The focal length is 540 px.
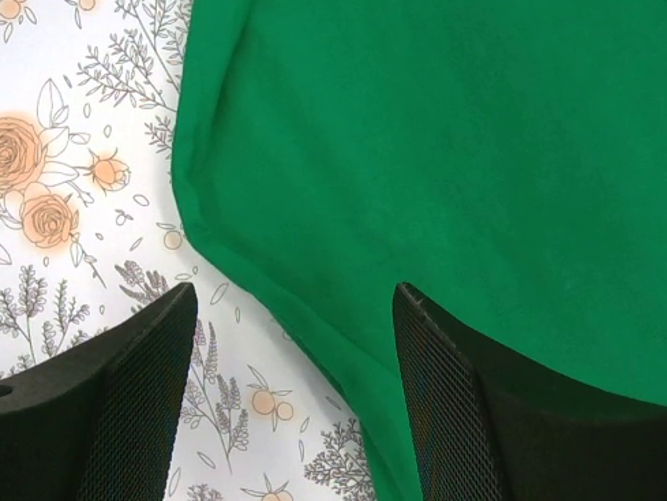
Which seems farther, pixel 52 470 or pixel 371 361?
pixel 371 361

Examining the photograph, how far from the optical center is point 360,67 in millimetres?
259

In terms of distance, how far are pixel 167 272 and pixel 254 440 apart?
0.09 m

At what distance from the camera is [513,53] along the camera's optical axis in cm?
26.0

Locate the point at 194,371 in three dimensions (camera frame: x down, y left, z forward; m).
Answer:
(0.058, 0.067, 0.256)

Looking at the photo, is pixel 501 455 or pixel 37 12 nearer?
pixel 501 455

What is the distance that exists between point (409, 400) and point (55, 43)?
0.25 meters

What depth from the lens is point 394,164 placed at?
25.7cm

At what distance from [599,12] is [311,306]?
0.20 meters

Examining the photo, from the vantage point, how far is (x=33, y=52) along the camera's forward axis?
0.855ft

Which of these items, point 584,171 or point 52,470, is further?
point 584,171

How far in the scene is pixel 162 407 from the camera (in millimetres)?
114

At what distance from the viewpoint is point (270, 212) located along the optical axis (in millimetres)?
255

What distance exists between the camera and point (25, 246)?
0.843 feet

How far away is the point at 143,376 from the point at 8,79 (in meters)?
0.23

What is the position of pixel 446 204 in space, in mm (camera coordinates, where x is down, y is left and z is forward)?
(-22, -53, 257)

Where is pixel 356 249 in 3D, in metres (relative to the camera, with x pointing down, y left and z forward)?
(-0.001, -0.011, 0.255)

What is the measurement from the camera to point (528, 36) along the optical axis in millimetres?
261

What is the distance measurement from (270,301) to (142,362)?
133 millimetres

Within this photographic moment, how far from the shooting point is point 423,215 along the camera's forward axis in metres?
0.26

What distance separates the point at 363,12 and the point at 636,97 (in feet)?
0.45
